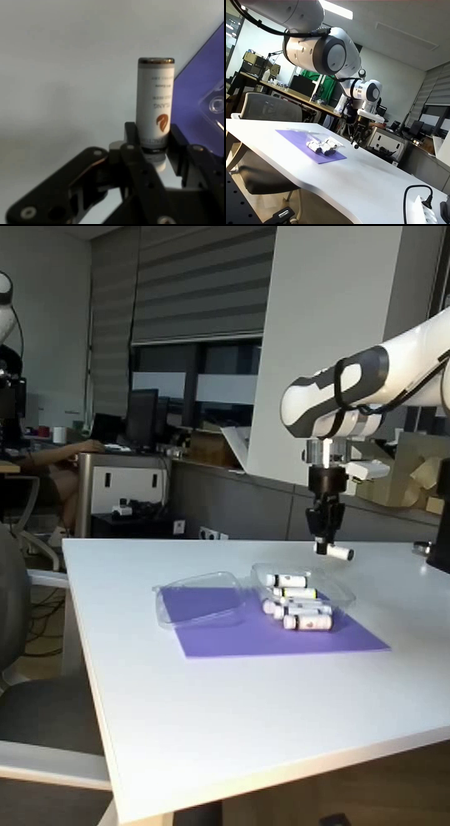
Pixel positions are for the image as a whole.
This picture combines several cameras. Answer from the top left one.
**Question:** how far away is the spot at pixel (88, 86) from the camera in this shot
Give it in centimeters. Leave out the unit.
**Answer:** 24.9

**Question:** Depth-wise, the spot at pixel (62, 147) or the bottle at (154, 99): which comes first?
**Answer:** bottle at (154, 99)

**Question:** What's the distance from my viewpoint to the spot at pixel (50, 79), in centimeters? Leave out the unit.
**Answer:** 24.9

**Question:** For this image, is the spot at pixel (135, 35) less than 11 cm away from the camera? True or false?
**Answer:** False.

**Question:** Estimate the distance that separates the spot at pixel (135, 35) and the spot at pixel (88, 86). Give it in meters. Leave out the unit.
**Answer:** 0.073

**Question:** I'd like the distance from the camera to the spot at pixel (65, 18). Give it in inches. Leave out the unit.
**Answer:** 9.2

